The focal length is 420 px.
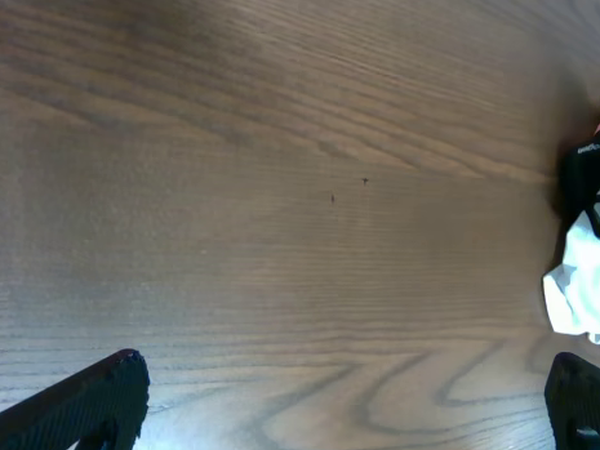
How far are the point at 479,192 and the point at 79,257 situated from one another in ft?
1.23

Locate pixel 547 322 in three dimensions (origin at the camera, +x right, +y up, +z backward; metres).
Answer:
(0.301, -0.120, -0.480)

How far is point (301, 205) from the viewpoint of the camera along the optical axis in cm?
34.7

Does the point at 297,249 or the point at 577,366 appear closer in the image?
the point at 577,366

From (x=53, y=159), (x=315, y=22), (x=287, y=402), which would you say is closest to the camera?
(x=53, y=159)

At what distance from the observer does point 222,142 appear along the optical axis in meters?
0.32

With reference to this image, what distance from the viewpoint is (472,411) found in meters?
0.42

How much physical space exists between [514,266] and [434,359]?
153mm

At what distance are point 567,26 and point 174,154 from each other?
1.798ft

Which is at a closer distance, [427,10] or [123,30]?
[123,30]

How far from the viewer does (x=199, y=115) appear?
0.32 m

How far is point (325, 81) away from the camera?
1.193ft

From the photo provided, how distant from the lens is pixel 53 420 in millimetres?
70

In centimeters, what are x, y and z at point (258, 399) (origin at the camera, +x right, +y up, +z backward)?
(-3.1, -13.3, -32.3)

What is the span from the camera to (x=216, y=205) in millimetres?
317

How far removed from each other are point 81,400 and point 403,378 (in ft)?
1.16

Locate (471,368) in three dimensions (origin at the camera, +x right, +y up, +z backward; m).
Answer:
(0.179, -0.150, -0.420)

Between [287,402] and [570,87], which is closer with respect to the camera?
[287,402]

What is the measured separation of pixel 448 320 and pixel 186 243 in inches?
10.46

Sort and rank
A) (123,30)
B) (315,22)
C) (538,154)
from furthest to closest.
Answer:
(538,154), (315,22), (123,30)

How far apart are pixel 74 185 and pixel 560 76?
56.8 cm

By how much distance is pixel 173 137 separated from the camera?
307 millimetres

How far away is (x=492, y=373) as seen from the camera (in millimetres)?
433
